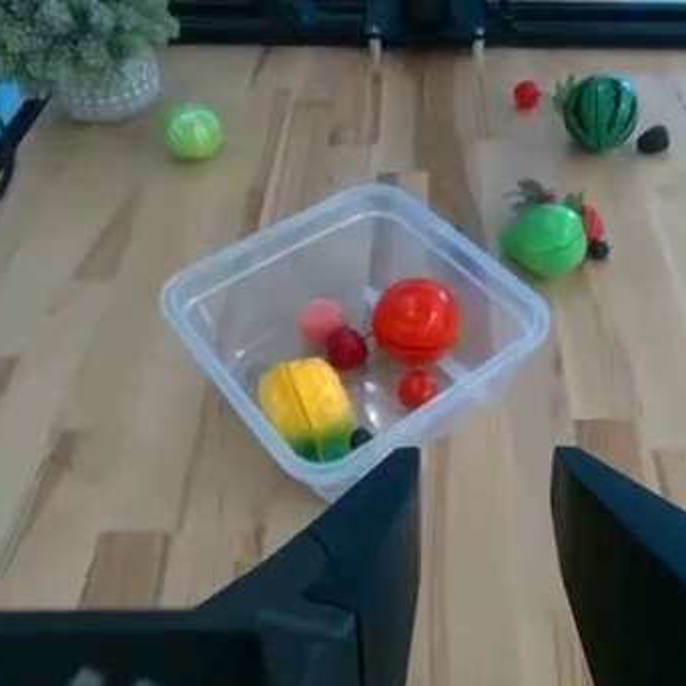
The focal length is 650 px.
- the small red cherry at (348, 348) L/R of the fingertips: left
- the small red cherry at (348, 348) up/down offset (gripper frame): 0.076 m down
